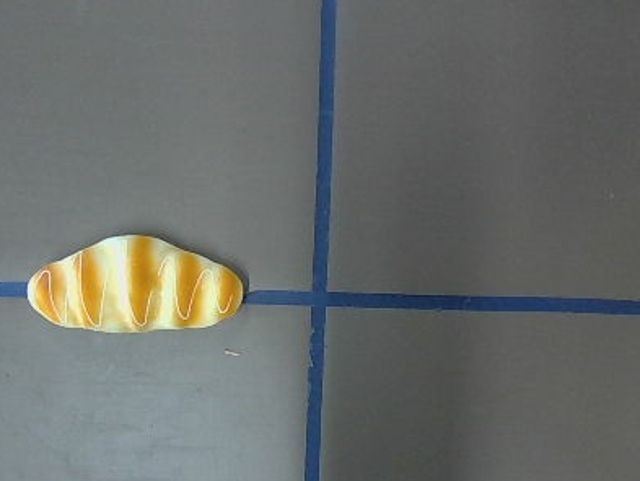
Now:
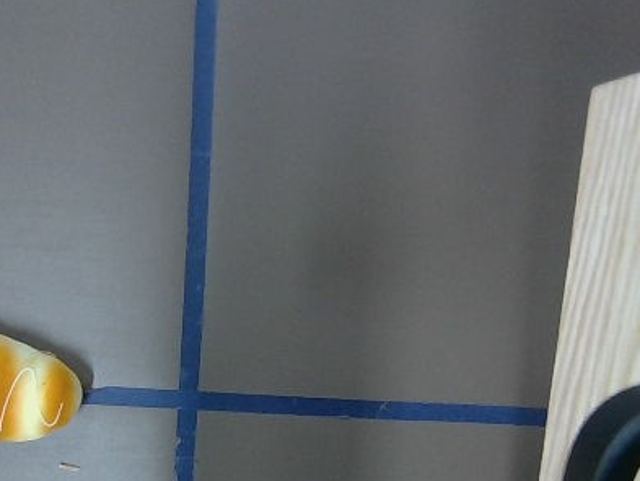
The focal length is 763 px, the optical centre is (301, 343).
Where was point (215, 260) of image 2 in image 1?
[338, 191]
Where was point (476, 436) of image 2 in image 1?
[542, 322]
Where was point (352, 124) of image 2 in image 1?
[436, 86]
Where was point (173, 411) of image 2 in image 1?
[308, 308]
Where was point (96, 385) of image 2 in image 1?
[251, 289]
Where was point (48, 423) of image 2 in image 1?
[221, 310]
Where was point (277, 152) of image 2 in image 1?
[381, 109]
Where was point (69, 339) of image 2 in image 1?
[232, 254]
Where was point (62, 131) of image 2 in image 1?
[227, 101]
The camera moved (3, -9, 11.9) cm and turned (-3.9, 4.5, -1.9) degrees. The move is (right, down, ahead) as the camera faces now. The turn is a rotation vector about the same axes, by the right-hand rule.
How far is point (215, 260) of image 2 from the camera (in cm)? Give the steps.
Same point in image 1: (338, 191)
Lens distortion: small
Corrected for the turn = (338, 191) rotated by (3.9, -4.5, 1.9) degrees = (284, 137)
Disparity in y = 137 − 260 = -123 px
Pixels from centre = 137 − 343 = -206 px
Depth = (focal length × move down − pixels from centre × move ahead) ÷ disparity = (763 × (-9) − (-206) × 11.9) ÷ (-123) = (-6867 − (-2451.4)) ÷ (-123) = -4415.6 ÷ (-123) = 35.9 cm
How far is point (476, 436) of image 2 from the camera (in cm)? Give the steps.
Same point in image 1: (542, 322)
Lens distortion: small
Corrected for the turn = (542, 322) rotated by (3.9, -4.5, 1.9) degrees = (480, 278)
Disparity in y = 278 − 436 = -158 px
Pixels from centre = 278 − 343 = -65 px
Depth = (focal length × move down − pixels from centre × move ahead) ÷ disparity = (763 × (-9) − (-65) × 11.9) ÷ (-158) = (-6867 − (-773.5)) ÷ (-158) = -6093.5 ÷ (-158) = 38.6 cm
